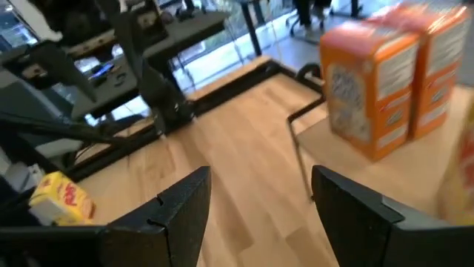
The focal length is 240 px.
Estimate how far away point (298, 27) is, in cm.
333.3
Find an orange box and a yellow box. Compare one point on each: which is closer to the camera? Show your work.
Orange box: pixel (367, 50), depth ~ 18.7 cm
Yellow box: pixel (60, 201), depth ~ 49.0 cm
Comparison: 18.7 < 49.0
Closer to the camera: orange box
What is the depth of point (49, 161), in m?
0.647
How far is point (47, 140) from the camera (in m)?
0.999
